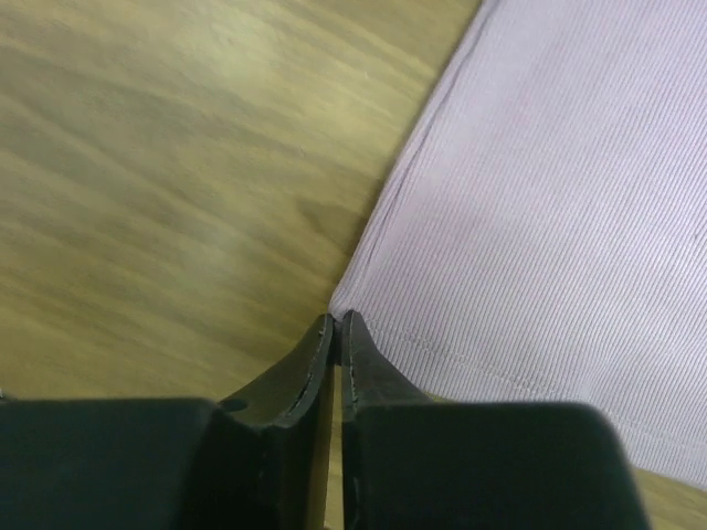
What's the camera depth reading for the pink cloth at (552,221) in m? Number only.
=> 0.148
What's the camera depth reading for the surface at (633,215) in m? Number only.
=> 0.148
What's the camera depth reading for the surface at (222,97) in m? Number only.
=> 0.136
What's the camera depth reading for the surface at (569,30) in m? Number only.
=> 0.134
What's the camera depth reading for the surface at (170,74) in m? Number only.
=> 0.134
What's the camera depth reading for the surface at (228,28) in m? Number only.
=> 0.131
